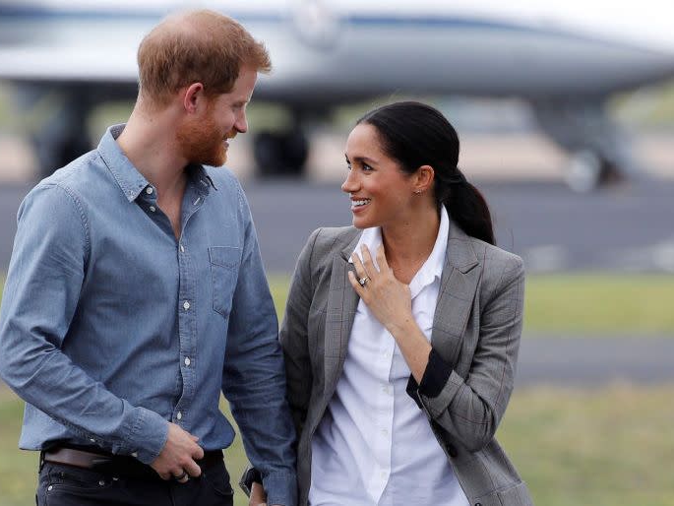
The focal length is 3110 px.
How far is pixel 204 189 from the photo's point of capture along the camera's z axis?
6525mm

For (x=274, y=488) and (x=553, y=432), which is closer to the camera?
(x=274, y=488)

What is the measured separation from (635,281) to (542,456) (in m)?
15.8

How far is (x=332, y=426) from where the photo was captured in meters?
6.66

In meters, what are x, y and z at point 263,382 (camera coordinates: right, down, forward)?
(-0.16, 0.28, 6.81)

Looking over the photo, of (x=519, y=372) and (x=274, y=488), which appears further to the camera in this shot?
(x=519, y=372)

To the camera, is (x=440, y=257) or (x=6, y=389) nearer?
(x=440, y=257)

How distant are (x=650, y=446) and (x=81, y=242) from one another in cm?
929

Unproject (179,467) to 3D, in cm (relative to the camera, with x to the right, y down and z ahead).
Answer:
(-31, 43, 620)

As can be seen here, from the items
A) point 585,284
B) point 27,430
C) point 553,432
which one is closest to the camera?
point 27,430

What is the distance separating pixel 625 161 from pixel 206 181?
145 ft

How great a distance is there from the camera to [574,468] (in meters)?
14.2

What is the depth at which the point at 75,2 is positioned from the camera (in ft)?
183

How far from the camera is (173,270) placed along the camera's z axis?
6.27 metres

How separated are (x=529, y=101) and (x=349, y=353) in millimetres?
43927

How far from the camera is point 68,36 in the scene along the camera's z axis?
2205 inches

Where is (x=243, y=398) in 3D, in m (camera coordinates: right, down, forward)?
(-0.20, 0.32, 6.82)

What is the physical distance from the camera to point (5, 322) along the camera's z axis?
19.7ft

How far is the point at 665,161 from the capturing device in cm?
7522

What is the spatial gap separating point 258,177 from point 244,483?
51.6 metres

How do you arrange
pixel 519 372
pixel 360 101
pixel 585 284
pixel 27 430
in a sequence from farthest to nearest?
pixel 360 101, pixel 585 284, pixel 519 372, pixel 27 430

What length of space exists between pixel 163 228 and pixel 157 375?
30 centimetres

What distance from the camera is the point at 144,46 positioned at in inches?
238
